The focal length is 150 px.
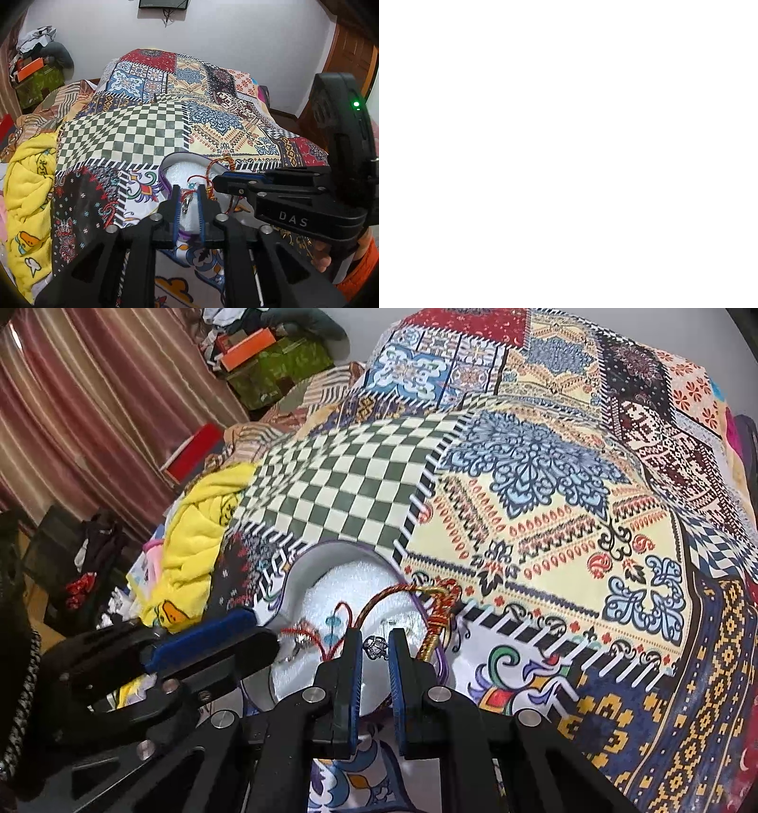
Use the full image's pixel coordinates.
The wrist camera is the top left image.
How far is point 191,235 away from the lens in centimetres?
11.9

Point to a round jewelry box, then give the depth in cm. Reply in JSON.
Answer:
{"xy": [165, 163], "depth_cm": 16.5}

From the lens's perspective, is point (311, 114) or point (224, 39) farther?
point (311, 114)

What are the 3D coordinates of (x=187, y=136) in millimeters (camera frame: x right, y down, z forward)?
(-5, -24, 222)

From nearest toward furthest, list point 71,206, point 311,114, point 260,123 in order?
point 71,206
point 260,123
point 311,114

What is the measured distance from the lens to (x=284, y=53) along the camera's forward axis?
42.82 inches

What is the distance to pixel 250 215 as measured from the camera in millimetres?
170

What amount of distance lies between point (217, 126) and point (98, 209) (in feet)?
0.713

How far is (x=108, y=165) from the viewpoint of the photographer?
0.169m

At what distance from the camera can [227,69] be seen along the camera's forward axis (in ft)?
2.269

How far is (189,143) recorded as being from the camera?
8.63 inches

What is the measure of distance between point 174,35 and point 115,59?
32.91 inches

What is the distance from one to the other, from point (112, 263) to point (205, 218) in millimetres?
57

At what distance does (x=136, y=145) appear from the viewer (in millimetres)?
195

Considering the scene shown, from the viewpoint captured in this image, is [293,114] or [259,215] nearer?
[259,215]

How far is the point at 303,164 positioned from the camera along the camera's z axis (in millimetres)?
251

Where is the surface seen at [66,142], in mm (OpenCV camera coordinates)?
(-236, -19, 201)

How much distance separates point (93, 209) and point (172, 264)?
112 millimetres

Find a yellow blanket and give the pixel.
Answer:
(26,189)

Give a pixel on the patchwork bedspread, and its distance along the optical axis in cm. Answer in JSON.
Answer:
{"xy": [213, 119], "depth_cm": 25.1}
